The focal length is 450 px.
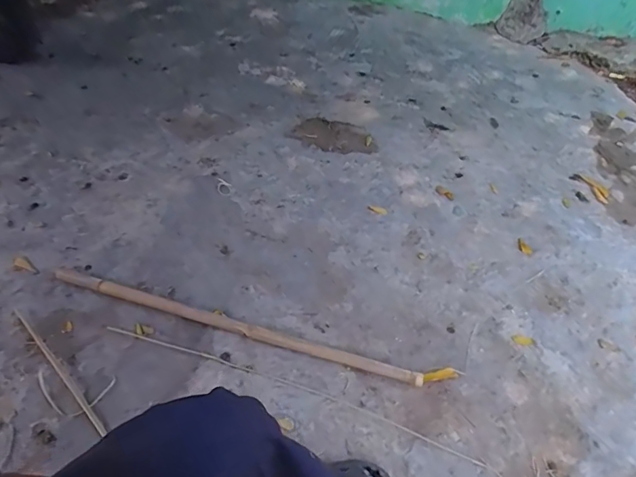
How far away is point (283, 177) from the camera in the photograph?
4.776 ft

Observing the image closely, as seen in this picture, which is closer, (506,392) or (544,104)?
(506,392)

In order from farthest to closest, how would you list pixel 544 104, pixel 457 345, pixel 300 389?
pixel 544 104, pixel 457 345, pixel 300 389

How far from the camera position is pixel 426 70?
1873 millimetres

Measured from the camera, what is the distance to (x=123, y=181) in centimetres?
152.7

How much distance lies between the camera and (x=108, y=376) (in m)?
1.018

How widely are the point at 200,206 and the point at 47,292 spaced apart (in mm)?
457

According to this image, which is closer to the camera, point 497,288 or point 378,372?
point 378,372

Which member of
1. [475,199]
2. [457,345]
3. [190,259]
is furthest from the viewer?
[475,199]

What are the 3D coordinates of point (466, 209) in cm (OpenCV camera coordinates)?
(45.4, -9.0, 138.0)

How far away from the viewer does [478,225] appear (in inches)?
52.55

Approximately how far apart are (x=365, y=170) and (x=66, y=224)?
93.9 centimetres

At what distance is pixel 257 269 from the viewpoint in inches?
47.85

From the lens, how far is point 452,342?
1.105 metres

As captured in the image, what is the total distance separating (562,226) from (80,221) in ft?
4.730

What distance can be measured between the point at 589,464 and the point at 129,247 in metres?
1.230

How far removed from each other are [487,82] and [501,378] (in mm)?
1317

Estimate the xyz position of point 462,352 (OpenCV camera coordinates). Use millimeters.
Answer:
(345, 274, 1085)

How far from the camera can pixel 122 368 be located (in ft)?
3.420

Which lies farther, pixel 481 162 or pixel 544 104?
pixel 544 104

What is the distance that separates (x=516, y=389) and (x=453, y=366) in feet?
0.465

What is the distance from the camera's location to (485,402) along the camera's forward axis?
100.0 centimetres

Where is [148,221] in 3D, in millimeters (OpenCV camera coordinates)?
(-514, -50, 1371)
